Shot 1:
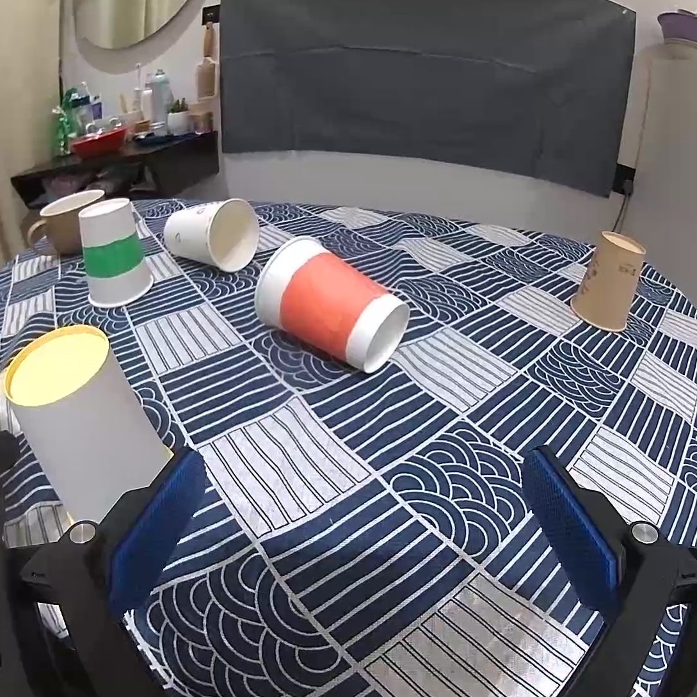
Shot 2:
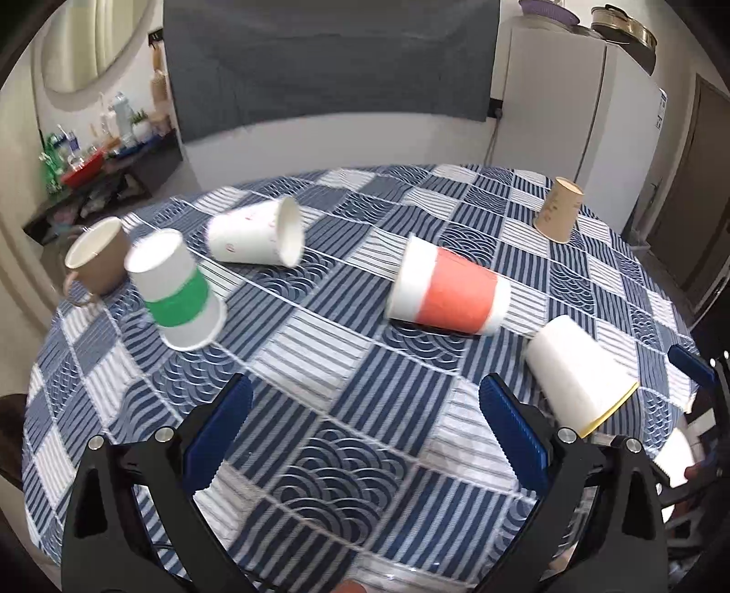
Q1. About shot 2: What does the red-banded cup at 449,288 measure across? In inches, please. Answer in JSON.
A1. {"result_in": 2.4}

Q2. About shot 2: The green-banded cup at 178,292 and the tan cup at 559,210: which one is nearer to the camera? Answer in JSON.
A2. {"result": "green-banded cup"}

